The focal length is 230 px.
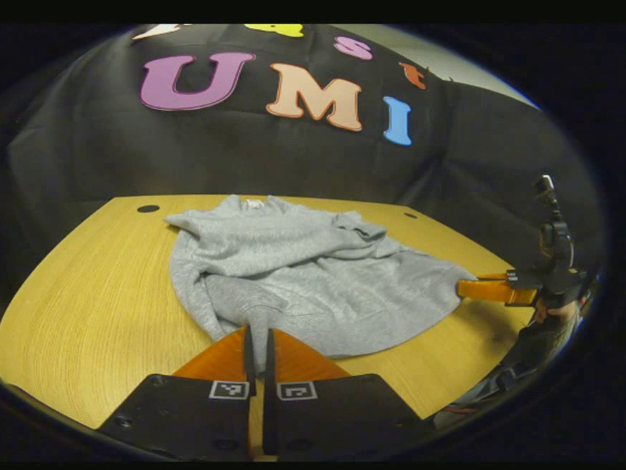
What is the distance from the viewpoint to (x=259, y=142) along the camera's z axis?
71.3 centimetres

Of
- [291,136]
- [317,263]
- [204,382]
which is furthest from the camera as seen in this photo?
[291,136]

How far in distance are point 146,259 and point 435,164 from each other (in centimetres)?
115.1

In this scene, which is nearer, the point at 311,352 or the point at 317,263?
the point at 311,352

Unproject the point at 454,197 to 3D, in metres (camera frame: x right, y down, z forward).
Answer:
(0.745, -0.228, 1.003)

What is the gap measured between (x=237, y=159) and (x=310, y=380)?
772mm

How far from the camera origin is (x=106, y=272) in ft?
0.704

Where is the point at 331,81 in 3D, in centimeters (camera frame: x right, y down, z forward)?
(10.9, -65.1, 67.5)

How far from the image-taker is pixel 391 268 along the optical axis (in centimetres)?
35.6

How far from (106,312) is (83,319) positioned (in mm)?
30

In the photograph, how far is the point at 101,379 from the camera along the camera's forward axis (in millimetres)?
85

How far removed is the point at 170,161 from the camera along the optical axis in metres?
0.595

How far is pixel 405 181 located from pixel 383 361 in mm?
912

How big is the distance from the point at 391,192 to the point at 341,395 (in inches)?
38.15

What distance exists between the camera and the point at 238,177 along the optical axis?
741 millimetres

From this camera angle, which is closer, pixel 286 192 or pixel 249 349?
pixel 249 349

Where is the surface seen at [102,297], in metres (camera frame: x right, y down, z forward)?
(-0.241, 0.082, 0.171)

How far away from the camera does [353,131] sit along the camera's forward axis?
785 mm

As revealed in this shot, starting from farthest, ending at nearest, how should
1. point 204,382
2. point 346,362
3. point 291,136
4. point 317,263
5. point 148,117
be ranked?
point 291,136, point 148,117, point 317,263, point 346,362, point 204,382

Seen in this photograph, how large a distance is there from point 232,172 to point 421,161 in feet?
2.649

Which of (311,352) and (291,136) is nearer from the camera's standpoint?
(311,352)

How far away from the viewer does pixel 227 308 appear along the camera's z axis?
0.606 feet

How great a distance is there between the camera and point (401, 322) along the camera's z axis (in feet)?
0.787
